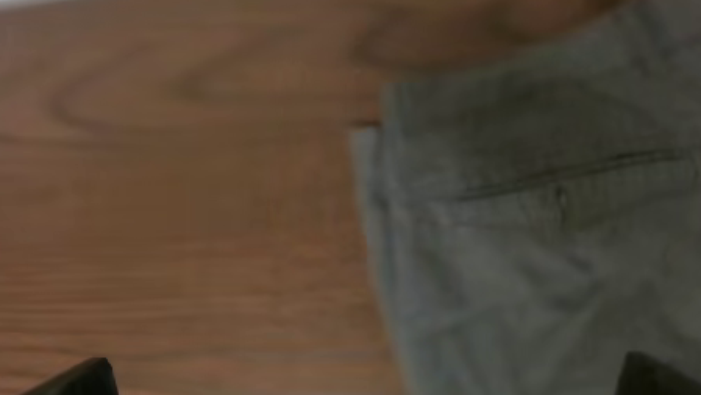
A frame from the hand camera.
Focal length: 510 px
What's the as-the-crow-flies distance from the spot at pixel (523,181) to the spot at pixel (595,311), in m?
0.085 m
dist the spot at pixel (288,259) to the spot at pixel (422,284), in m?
0.088 m
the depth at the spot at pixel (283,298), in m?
0.325 m
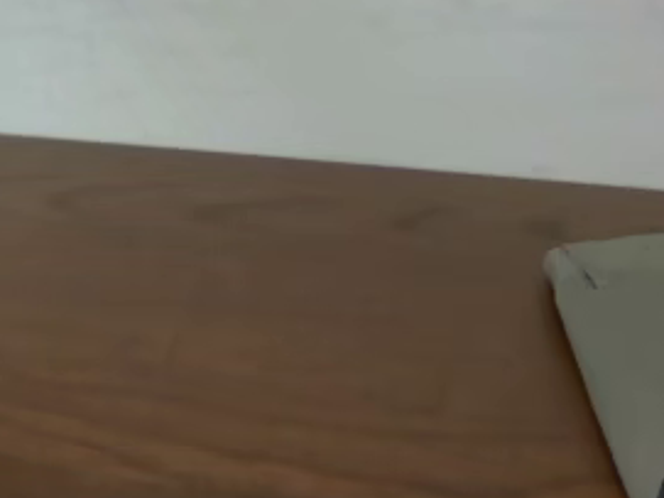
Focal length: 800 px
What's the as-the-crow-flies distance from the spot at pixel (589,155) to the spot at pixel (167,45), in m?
0.314 m
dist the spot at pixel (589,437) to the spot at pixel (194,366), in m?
0.187 m
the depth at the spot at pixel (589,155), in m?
0.588 m
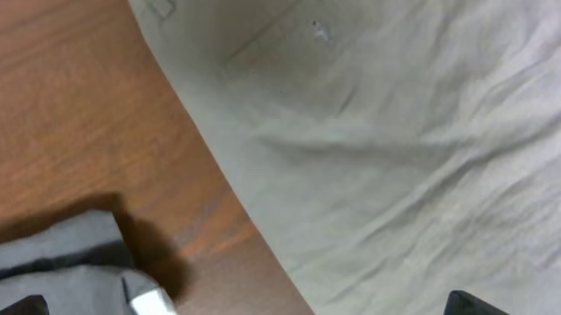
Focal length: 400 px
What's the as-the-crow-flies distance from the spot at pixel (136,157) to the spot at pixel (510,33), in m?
0.256 m
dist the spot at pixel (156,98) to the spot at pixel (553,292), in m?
0.285 m
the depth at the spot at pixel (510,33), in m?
0.263 m
